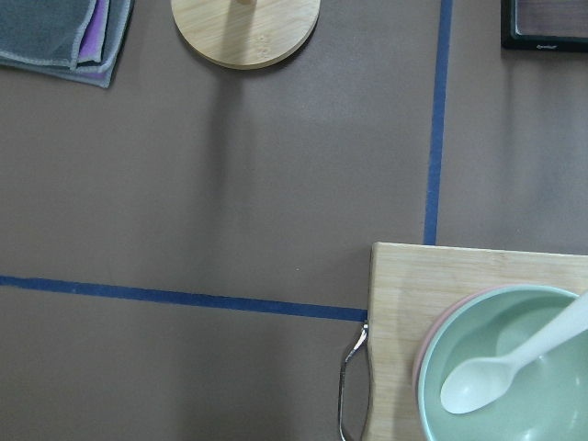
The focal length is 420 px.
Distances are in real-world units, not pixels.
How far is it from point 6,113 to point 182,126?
157 millimetres

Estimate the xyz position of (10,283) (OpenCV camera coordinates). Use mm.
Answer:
(-239, 54, 355)

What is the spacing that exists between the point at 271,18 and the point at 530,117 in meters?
0.23

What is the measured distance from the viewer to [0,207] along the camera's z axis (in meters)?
0.36

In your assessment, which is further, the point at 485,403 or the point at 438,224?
the point at 438,224

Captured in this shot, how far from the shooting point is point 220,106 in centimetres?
36.5

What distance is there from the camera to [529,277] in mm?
327

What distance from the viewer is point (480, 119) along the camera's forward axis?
14.04 inches

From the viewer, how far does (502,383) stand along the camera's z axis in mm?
282

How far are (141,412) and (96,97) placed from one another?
0.878 feet

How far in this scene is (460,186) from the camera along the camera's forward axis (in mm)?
351

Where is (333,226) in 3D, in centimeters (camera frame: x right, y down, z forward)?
(3.2, 0.6, 35.1)

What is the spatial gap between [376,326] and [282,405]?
0.323ft

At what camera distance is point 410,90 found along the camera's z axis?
361mm

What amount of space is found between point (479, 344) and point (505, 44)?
0.25 m

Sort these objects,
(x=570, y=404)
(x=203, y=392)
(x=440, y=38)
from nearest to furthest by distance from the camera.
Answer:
1. (x=570, y=404)
2. (x=203, y=392)
3. (x=440, y=38)

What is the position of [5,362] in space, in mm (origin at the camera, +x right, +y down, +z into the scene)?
(-239, 118, 349)

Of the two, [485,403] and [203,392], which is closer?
[485,403]

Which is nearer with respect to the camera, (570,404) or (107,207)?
(570,404)

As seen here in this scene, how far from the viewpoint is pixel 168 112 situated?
366 mm

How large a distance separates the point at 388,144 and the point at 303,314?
0.517ft

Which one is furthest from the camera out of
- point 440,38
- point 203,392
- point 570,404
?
point 440,38

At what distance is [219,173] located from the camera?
14.13 inches
